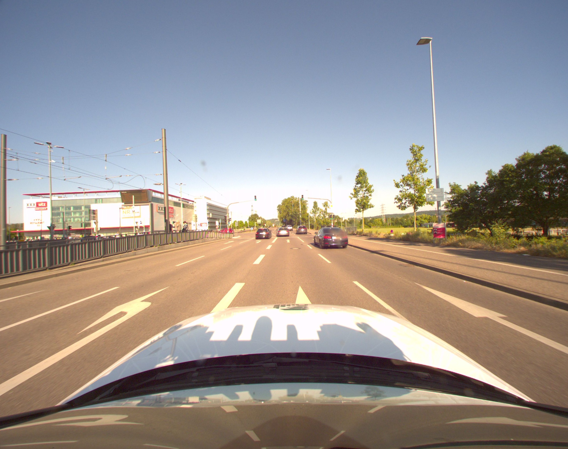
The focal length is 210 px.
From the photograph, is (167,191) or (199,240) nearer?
(167,191)

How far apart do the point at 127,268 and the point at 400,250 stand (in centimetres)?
1243

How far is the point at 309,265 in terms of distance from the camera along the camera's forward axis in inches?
322

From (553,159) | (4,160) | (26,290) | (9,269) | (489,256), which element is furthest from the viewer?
(553,159)

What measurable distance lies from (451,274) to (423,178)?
1240 centimetres

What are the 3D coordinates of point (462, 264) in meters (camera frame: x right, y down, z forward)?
(5.76, 1.34, 7.00)

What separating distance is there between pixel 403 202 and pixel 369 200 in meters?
9.88

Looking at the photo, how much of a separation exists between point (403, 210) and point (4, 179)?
3006 cm

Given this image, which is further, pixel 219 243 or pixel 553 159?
pixel 553 159

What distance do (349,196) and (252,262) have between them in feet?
73.3

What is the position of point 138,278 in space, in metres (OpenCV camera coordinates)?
(-4.76, 1.72, 6.74)

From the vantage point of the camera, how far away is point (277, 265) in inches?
333

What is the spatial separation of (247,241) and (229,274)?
16.4 m

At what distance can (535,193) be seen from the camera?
31800mm

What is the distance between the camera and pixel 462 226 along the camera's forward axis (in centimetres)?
3903

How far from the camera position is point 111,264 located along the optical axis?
9119 millimetres

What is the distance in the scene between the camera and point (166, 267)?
8561mm

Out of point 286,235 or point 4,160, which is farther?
point 286,235

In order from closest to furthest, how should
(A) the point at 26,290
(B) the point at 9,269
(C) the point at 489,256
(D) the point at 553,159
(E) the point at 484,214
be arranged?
(A) the point at 26,290 < (B) the point at 9,269 < (C) the point at 489,256 < (D) the point at 553,159 < (E) the point at 484,214

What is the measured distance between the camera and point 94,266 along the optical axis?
8419 millimetres

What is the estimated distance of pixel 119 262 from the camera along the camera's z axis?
31.5ft

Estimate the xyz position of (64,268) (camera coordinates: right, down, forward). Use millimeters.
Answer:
(-8095, 1621, 7687)

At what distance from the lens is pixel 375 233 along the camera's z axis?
903 inches
